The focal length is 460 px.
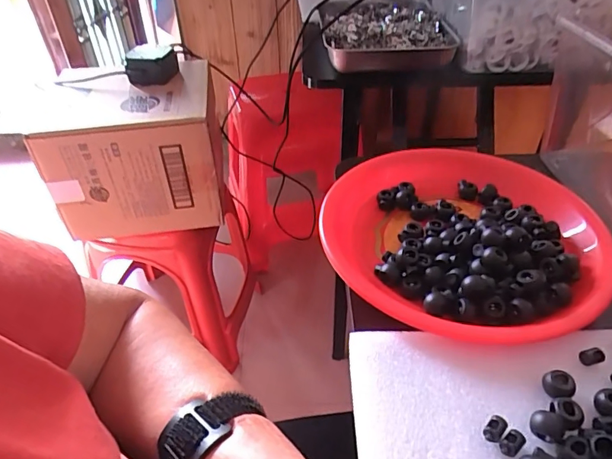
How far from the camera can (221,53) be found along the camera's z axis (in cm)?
150.1

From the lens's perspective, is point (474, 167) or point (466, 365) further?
point (474, 167)

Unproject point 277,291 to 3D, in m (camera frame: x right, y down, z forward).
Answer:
(-0.080, 0.176, 1.299)

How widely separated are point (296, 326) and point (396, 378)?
97.0 cm

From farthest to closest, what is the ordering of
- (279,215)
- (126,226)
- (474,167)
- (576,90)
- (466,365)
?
(279,215), (126,226), (576,90), (474,167), (466,365)

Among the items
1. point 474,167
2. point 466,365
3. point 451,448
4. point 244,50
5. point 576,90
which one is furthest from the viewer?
point 244,50

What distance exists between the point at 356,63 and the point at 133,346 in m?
0.528

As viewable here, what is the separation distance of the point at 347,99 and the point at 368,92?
41 mm

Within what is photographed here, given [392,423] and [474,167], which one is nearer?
[392,423]

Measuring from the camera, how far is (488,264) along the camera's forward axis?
0.333 m

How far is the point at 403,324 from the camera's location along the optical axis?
313mm

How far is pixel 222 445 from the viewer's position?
0.233 meters

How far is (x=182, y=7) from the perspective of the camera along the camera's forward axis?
1493 mm

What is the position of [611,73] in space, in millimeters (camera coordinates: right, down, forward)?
(456, -233, 683)

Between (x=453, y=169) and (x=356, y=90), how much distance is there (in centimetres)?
26.8

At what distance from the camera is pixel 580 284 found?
0.355 m

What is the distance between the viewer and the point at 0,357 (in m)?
0.208

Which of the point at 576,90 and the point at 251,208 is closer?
the point at 576,90

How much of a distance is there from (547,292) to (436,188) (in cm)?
17.6

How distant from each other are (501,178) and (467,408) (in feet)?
0.809

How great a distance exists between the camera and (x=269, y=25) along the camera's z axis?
4.673 ft

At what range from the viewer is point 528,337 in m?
0.300

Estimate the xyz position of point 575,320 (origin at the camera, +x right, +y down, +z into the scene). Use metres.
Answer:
(0.181, 0.061, 0.307)
